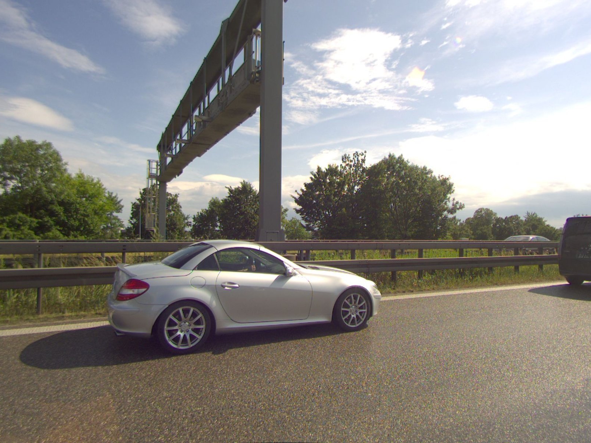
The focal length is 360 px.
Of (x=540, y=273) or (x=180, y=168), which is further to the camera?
(x=180, y=168)

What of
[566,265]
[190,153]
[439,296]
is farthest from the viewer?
[190,153]

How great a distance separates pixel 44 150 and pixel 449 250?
3054 cm

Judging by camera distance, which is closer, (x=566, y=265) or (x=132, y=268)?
(x=132, y=268)

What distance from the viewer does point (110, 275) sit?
3.92 metres

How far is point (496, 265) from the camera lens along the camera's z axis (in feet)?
40.9

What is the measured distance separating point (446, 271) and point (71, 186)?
3659cm

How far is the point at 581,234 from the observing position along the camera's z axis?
9584mm

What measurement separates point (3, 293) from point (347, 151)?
39.4 meters

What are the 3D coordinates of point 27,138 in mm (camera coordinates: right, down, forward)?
(-22103, -6593, 29441)

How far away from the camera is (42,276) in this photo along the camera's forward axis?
587cm

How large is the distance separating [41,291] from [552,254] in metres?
12.5

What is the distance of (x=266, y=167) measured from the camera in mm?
9093

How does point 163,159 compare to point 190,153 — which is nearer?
point 190,153

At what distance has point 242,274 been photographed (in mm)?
4594

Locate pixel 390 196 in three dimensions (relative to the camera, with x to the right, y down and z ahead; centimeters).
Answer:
(1042, -260, 4046)

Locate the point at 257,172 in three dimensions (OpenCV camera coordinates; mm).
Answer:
(-965, -1193, 9125)

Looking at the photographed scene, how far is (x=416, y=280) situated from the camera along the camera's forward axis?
31.2 ft

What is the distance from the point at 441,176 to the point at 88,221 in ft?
126

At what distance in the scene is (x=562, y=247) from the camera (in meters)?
9.97

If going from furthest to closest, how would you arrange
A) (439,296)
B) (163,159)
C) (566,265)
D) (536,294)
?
(163,159) > (566,265) > (536,294) > (439,296)

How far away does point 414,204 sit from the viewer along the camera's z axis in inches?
1608

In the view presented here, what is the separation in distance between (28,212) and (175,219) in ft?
49.3
